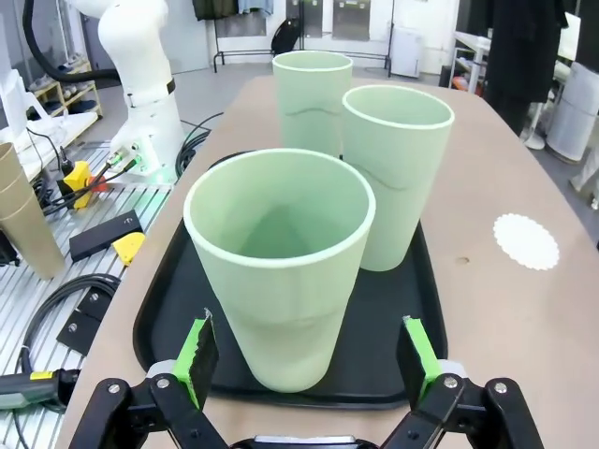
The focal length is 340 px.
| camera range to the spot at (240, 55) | 3.72 m |
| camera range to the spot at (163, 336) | 0.27 m |
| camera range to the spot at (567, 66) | 2.17 m |
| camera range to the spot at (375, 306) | 0.29 m |
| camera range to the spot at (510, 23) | 1.40 m |
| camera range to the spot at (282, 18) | 3.37 m |
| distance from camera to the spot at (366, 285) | 0.31 m |
